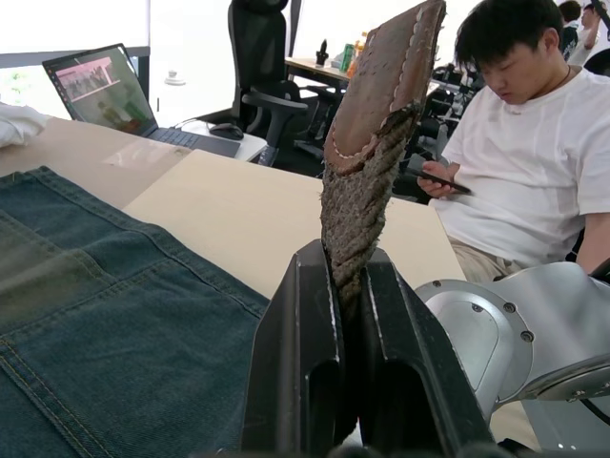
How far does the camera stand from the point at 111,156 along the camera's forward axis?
53.2 cm

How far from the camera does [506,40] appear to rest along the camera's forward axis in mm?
871

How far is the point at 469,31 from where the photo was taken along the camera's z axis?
91.5cm

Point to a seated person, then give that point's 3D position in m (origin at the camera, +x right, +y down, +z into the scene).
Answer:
[528,143], at (0.548, -0.211, 0.906)

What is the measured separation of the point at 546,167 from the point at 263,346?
101.3cm

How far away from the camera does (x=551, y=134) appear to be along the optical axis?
0.87m

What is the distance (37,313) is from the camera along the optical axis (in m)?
0.27

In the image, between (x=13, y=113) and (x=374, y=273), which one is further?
(x=13, y=113)

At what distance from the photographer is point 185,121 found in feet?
4.04

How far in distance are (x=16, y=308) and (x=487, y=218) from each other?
967mm

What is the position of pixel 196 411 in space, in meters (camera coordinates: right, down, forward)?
(-0.068, 0.115, 0.237)

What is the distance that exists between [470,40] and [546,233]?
1.673 ft

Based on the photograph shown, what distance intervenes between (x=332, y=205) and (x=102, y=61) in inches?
41.47

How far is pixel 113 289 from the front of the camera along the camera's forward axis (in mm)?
310

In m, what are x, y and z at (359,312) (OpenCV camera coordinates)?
(0.010, 0.015, 0.069)

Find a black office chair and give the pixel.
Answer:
(256, 48)

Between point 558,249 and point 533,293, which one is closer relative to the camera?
point 533,293

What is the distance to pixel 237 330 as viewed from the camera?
0.30 metres

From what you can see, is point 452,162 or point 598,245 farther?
point 452,162
